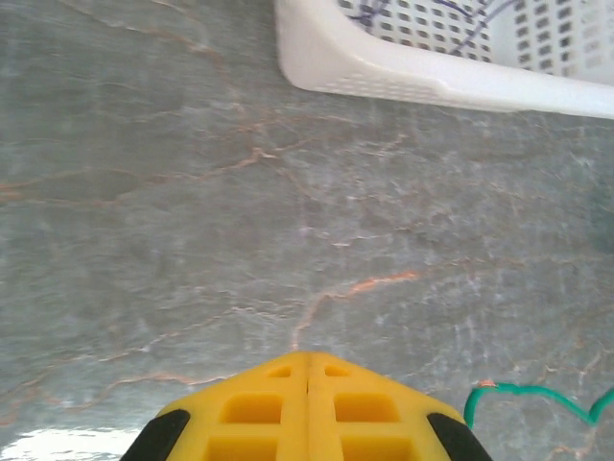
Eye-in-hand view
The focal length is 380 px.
Is the point at <253, 386> located more distant from the camera compared to the point at <193, 61>?
Answer: No.
Of the point at <602, 340> and the point at <464, 282>, which is a longer way from the camera?
Answer: The point at <602, 340>.
How far do you reckon the point at <193, 61> is from the point at <602, 340>? Roughly is fine.
Answer: Approx. 41 cm.
Relative to the camera, is the point at <290, 350> farther off than the point at <579, 316>?
Answer: No.
What distance is the point at <583, 241> from the camera at? Roughly is fine.
Answer: Approx. 34 cm.
